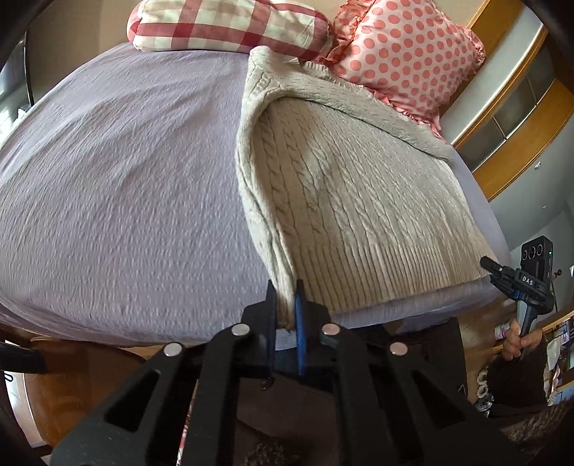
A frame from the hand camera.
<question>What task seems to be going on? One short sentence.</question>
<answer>Grippers seem to be folding or straightening a sweater on a bed.</answer>
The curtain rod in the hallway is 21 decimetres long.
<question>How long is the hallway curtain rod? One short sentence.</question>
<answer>The hallway curtain rod is 21 decimetres long.</answer>
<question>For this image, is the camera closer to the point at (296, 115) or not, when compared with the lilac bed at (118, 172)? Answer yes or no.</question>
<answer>no</answer>
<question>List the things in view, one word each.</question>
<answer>bed, sweater, pillows, grippers, hand</answer>
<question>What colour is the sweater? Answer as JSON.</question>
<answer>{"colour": "cream"}</answer>
